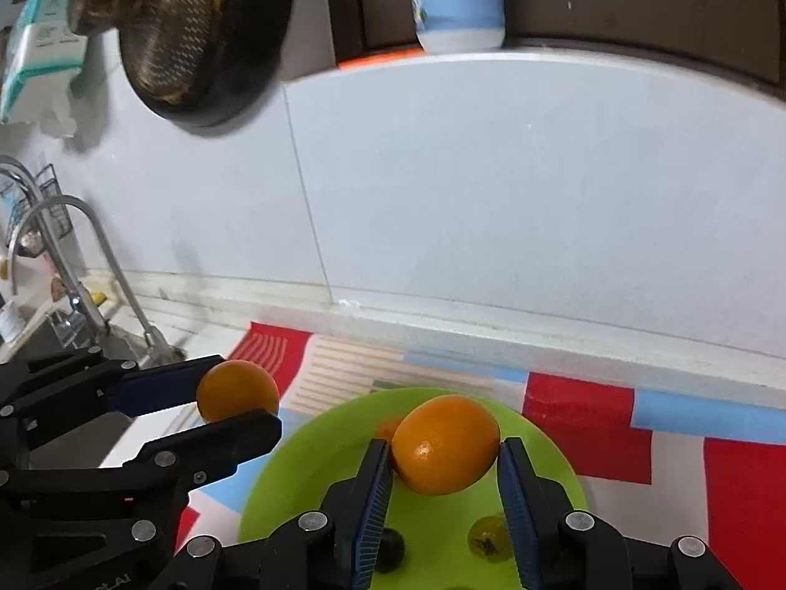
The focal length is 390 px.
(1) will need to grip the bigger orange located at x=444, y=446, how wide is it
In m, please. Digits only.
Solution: 0.033
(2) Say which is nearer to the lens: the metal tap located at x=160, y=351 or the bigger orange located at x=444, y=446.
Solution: bigger orange
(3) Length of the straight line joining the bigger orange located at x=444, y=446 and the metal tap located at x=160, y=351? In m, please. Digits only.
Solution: 0.417
